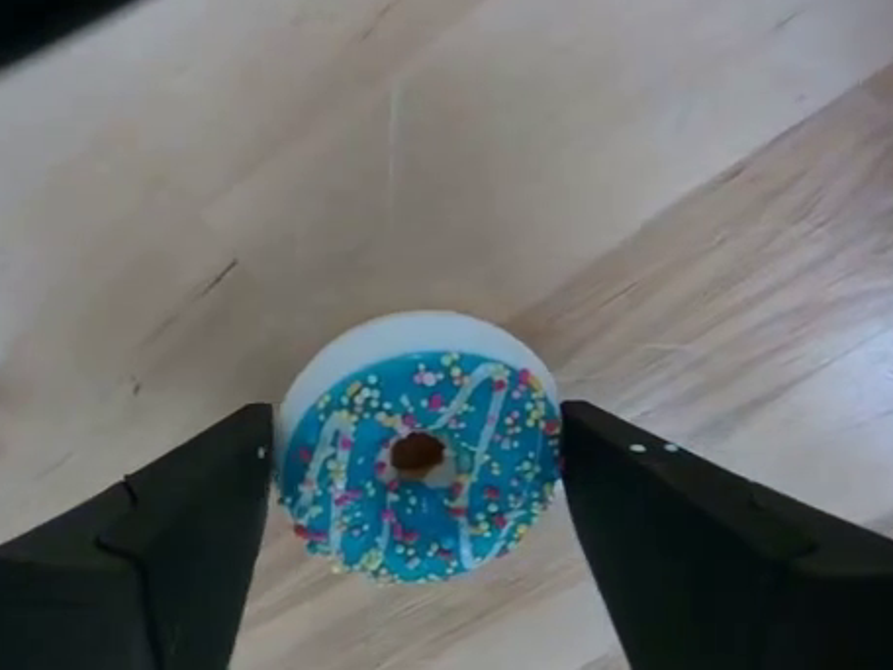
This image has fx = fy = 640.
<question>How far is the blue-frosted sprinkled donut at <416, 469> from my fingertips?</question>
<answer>Around 0.4 inches, I'd say.</answer>
